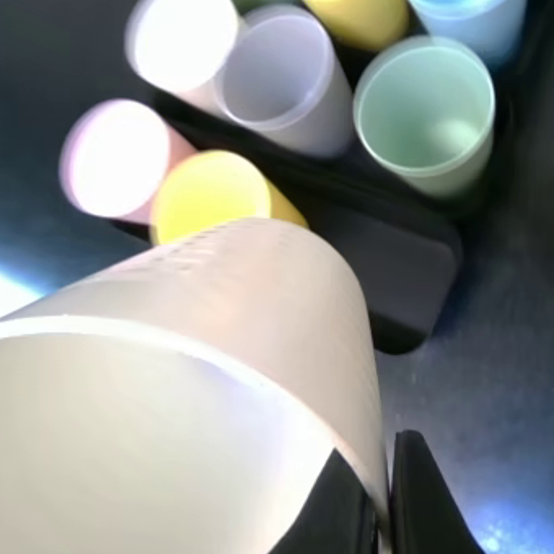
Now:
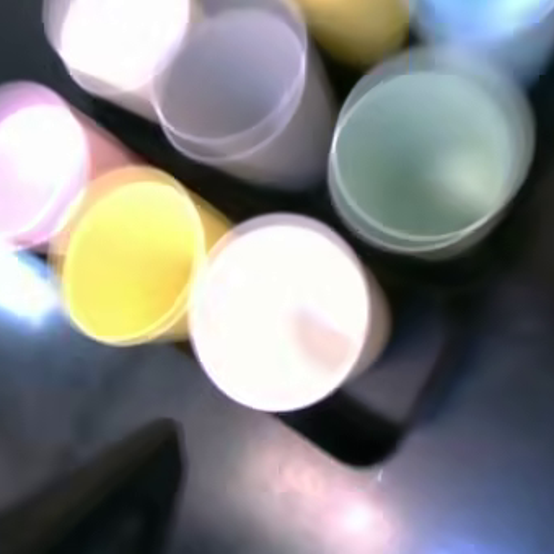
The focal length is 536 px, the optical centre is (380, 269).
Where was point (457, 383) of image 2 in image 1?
[469, 295]
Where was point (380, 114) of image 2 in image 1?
[388, 84]
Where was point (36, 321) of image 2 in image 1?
hidden
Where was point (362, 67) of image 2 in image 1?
[370, 55]
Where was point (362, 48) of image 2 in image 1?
[371, 39]
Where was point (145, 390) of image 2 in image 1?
hidden
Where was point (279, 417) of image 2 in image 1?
hidden
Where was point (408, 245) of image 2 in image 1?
[418, 175]
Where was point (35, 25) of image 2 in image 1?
[99, 59]
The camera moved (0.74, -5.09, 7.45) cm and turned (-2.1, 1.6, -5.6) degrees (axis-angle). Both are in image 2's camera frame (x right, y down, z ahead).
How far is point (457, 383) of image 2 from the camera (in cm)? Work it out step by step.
Same point in image 1: (469, 295)
Lens distortion: small
With the camera's turn undone = (469, 295) rotated by (2.1, -1.6, 5.6) degrees = (452, 283)
Shift in y = 283 - 383 = -100 px
Pixels from centre = 283 - 269 = 14 px
Depth = (focal length * move down - pixels from centre * move ahead) / shift = (536 * (-5.09) - 14 * 7.45) / (-100) = (-2728.24 - 104.3) / (-100) = -2832.54 / (-100) = 28.3 cm
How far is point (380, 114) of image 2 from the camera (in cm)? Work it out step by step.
Same point in image 1: (388, 84)
Lens distortion: small
With the camera's turn undone = (388, 84) rotated by (2.1, -1.6, 5.6) degrees = (392, 63)
Shift in y = 63 - 114 = -51 px
Pixels from centre = 63 - 269 = -206 px
Depth = (focal length * move down - pixels from centre * move ahead) / shift = (536 * (-5.09) - (-206) * 7.45) / (-51) = (-2728.24 - (-1534.7)) / (-51) = -1193.54 / (-51) = 23.4 cm
